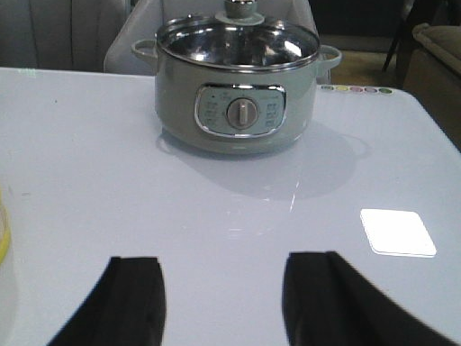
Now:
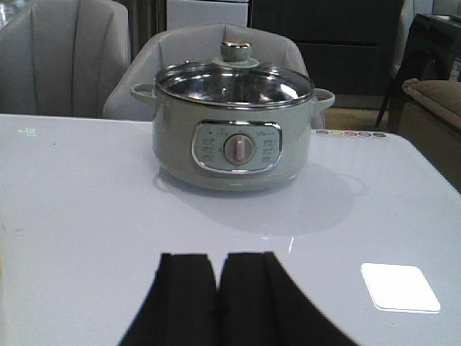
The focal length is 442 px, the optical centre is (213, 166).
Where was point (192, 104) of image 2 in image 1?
[194, 66]
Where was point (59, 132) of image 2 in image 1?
[60, 88]
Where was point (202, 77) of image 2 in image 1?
[204, 32]
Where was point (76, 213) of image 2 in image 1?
[80, 176]
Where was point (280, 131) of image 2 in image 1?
[284, 94]
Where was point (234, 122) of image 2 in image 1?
[237, 86]
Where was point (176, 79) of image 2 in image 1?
[178, 35]
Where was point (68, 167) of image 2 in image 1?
[71, 126]
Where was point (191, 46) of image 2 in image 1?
out of view
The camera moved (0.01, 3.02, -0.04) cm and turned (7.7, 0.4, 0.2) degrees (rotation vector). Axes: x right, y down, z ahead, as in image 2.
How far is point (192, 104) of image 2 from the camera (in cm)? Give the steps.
In image 1: (194, 66)
Lens distortion: small
Corrected for the turn = (194, 66) rotated by (-7.7, -0.4, -0.2) degrees = (191, 127)
Shift in y = 127 - 104 = 23 px
Pixels from centre = 127 - 166 = -39 px
Depth = (focal length · move down - pixels from centre · move ahead) / shift = (442 · 3.02 - (-39) · (-0.04)) / 23 = (1334.84 - 1.56) / 23 = 1333.28 / 23 = 58.0 cm
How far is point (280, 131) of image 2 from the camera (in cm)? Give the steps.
In image 1: (284, 94)
Lens distortion: small
Corrected for the turn = (284, 94) rotated by (-7.7, -0.4, -0.2) degrees = (280, 154)
Shift in y = 154 - 131 = 23 px
Pixels from centre = 154 - 166 = -12 px
Depth = (focal length · move down - pixels from centre · move ahead) / shift = (442 · 3.02 - (-12) · (-0.04)) / 23 = (1334.84 - 0.48) / 23 = 1334.36 / 23 = 58.0 cm
